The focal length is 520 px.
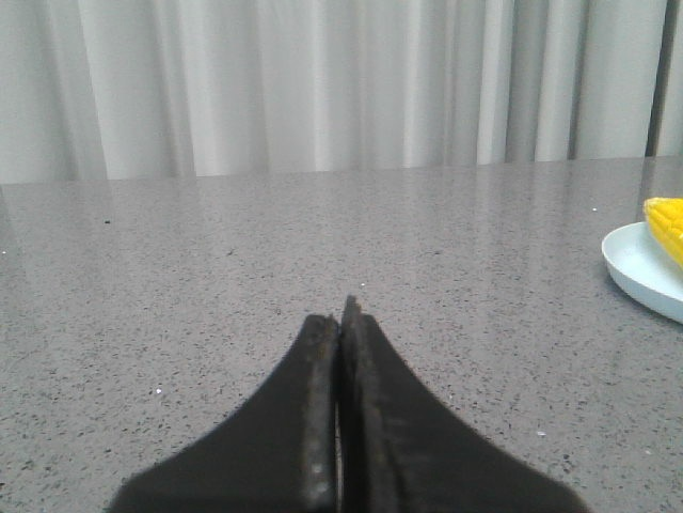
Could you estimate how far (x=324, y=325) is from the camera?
0.374 feet

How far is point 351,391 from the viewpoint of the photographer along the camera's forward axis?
9.7 centimetres

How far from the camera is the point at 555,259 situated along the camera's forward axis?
1.382 ft

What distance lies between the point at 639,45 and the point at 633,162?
6.24 inches

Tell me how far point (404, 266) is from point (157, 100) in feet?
1.671

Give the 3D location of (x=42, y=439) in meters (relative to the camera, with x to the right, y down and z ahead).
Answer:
(-0.141, 0.097, 0.247)

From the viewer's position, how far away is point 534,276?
0.393 metres

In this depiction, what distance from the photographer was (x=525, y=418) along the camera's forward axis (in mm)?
248

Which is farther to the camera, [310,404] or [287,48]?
[287,48]

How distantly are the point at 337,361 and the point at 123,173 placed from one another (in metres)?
0.741

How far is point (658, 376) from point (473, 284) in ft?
0.442

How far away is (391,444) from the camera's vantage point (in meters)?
0.069

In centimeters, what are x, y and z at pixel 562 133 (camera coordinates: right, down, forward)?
(32.0, -14.4, 76.4)

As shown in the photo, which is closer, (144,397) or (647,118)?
(144,397)

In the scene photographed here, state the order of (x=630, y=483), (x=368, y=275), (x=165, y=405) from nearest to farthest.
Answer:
1. (x=630, y=483)
2. (x=165, y=405)
3. (x=368, y=275)

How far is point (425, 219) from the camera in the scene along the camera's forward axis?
52.9cm

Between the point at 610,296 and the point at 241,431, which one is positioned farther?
the point at 610,296

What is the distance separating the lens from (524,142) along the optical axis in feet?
2.548

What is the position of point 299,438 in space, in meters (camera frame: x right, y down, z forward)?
(-0.006, 0.027, 0.069)

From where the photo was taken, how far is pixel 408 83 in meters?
0.728

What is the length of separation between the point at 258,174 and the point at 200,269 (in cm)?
34.5

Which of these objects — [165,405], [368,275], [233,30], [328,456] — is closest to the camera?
[328,456]

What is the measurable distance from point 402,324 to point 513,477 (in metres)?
0.273
